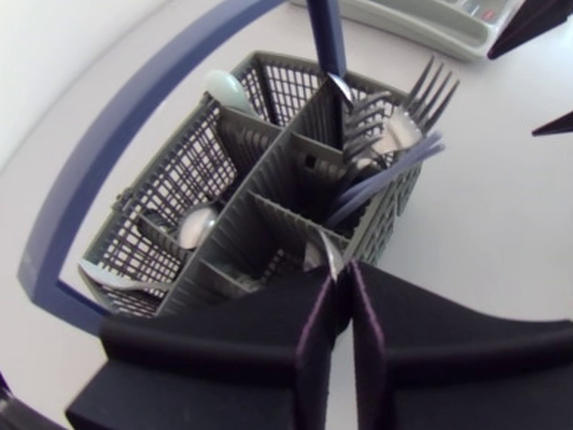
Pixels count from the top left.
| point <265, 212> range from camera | 21 centimeters |
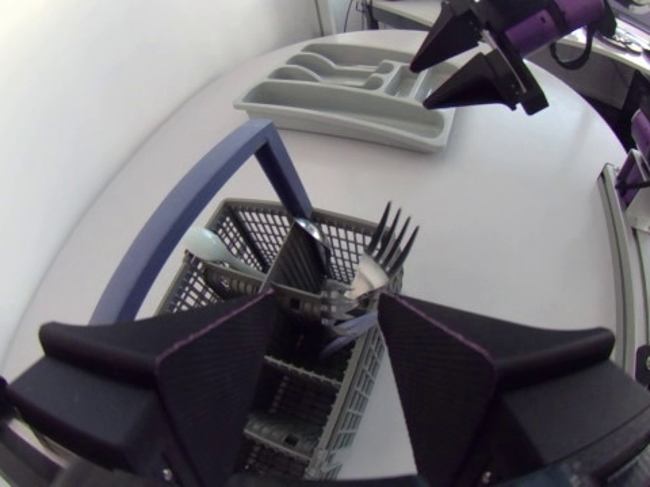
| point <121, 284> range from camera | 10 centimeters |
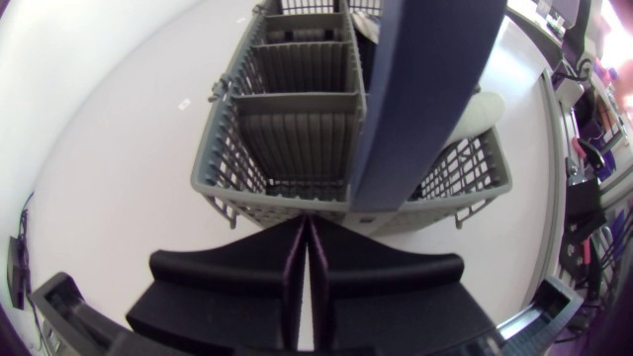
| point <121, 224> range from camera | 20 centimeters |
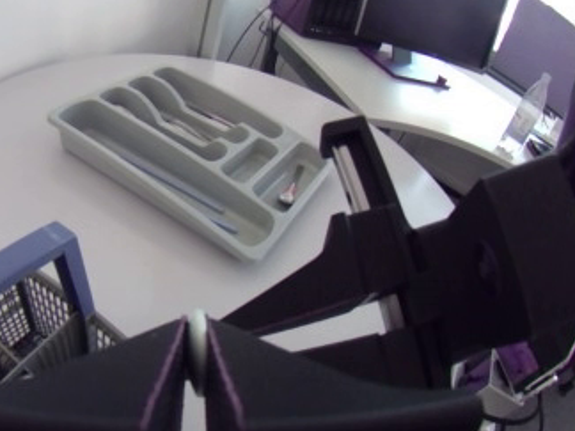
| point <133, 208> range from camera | 48 centimeters |
